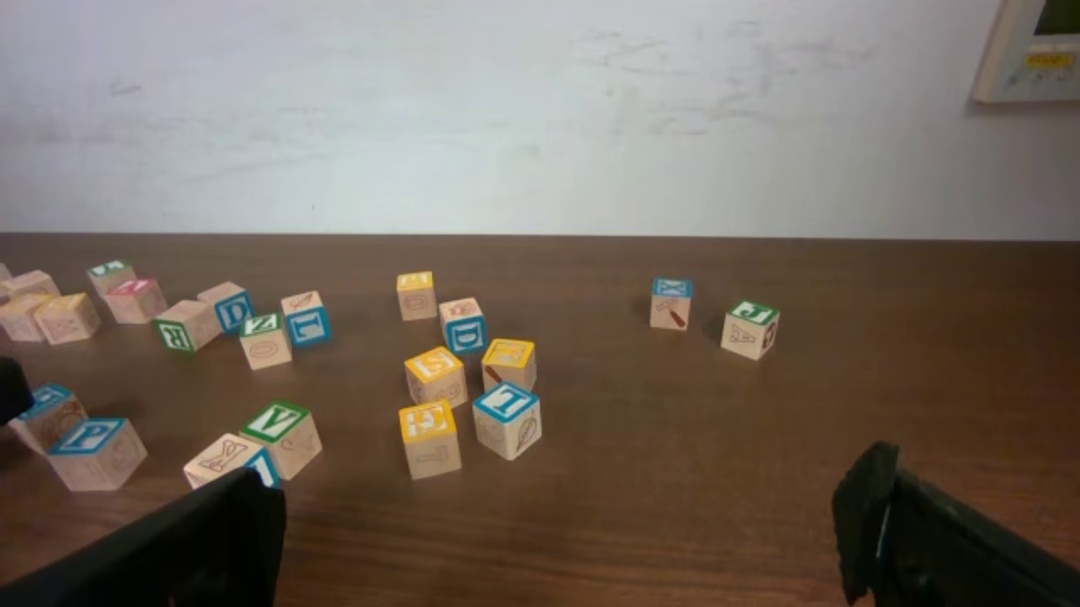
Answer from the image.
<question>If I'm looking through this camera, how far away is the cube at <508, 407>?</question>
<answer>around 12.9 in</answer>
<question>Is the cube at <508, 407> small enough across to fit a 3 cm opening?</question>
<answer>no</answer>
